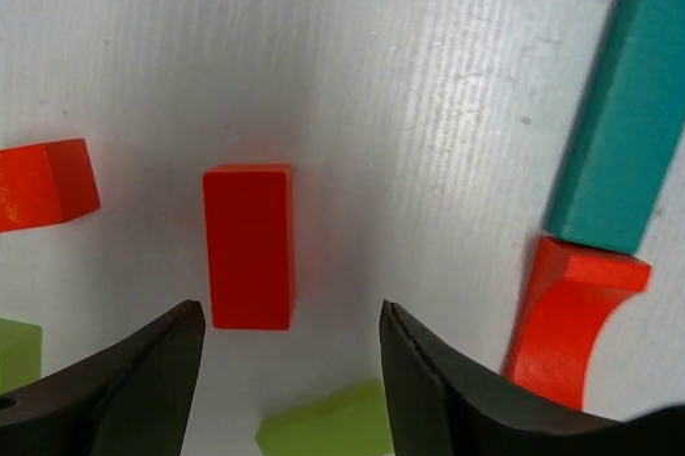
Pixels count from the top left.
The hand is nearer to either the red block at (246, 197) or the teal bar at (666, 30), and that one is the red block.
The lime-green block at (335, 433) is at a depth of 18.6 cm.
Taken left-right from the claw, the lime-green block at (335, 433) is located 1.5 cm right.
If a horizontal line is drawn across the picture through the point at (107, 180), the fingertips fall below it.
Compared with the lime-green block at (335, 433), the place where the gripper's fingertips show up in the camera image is higher.
